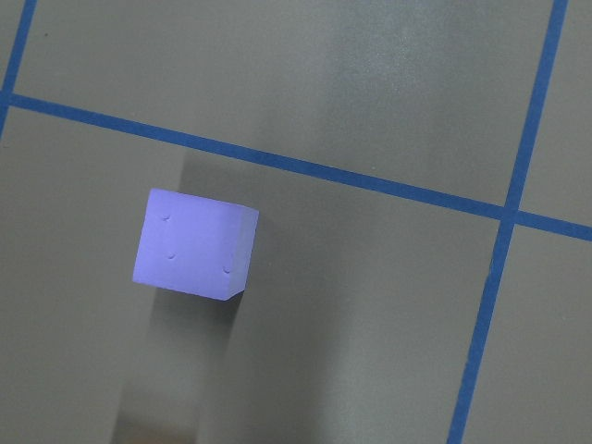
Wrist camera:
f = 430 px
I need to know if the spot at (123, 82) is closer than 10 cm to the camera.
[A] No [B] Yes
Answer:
A
